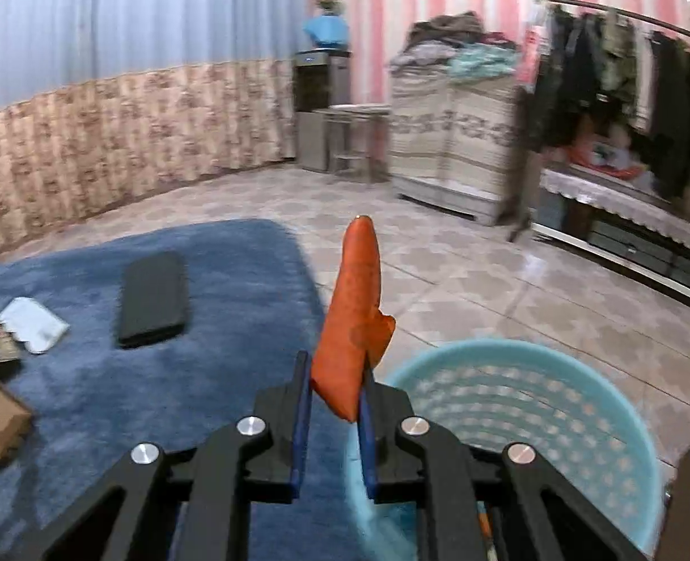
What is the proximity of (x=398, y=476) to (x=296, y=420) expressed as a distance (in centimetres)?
2.9

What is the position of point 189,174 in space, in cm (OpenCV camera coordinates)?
(-123.1, -83.3, 249.2)

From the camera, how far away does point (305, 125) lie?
271.9cm

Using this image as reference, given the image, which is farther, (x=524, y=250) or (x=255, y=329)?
(x=524, y=250)

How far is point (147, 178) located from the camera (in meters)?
2.24

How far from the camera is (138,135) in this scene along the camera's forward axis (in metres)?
2.03

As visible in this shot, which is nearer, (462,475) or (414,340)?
(462,475)

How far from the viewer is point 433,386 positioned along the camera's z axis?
0.972 feet

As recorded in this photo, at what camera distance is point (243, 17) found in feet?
6.92

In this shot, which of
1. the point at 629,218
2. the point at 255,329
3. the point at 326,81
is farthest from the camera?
the point at 326,81

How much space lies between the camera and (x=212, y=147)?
8.257 ft

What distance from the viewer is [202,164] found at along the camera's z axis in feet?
8.29

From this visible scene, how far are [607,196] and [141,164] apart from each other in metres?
2.97

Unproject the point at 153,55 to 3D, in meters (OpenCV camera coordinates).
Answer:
(-1.342, -1.583, 1.809)

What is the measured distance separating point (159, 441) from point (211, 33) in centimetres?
282.4

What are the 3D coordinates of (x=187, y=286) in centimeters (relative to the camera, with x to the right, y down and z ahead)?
(-17.6, 0.7, 36.5)

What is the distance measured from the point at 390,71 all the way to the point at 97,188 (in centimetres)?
211.6

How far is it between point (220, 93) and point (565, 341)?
2.74 metres

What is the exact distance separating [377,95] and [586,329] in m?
2.27

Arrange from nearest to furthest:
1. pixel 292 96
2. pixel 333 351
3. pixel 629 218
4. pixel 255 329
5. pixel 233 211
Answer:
1. pixel 333 351
2. pixel 255 329
3. pixel 629 218
4. pixel 233 211
5. pixel 292 96

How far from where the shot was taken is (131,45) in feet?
5.42

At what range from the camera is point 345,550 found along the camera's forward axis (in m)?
0.15

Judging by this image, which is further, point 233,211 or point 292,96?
point 292,96
